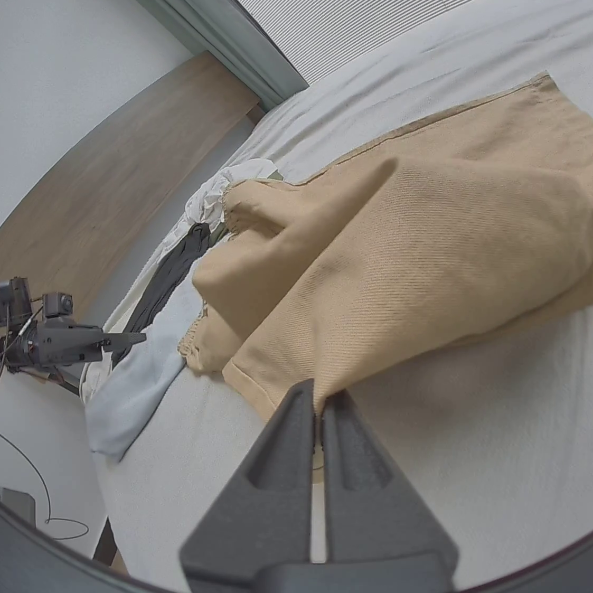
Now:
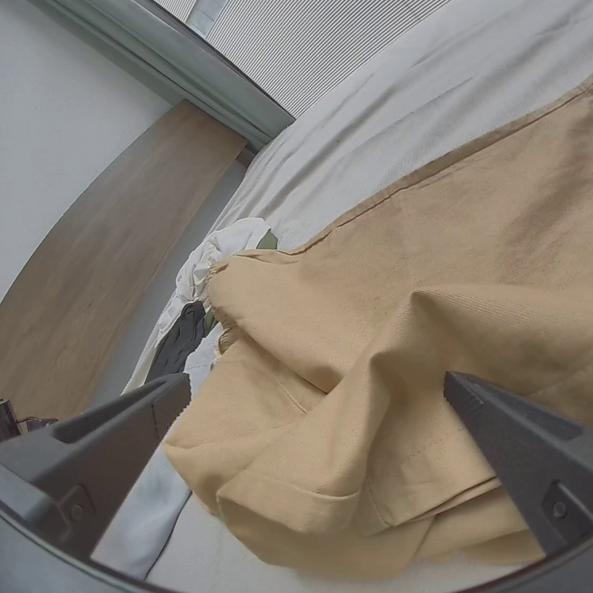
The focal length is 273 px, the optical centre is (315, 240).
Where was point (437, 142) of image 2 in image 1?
[421, 110]
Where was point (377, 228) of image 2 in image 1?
[365, 165]
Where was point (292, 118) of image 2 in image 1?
[306, 84]
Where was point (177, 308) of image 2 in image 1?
[184, 229]
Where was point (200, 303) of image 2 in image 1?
[207, 225]
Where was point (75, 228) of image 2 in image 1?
[89, 156]
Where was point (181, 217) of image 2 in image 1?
[189, 159]
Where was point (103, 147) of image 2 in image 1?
[123, 84]
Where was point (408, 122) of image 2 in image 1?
[405, 95]
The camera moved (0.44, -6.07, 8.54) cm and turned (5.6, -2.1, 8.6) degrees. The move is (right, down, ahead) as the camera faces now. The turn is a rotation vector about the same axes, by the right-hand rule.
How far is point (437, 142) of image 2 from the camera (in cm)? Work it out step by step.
In image 1: (421, 110)
Lens distortion: too large to triangulate
Depth by eye ≈ 25.6 cm
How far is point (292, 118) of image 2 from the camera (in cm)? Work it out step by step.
In image 1: (306, 84)
Lens distortion: too large to triangulate
Depth by eye ≈ 118.8 cm
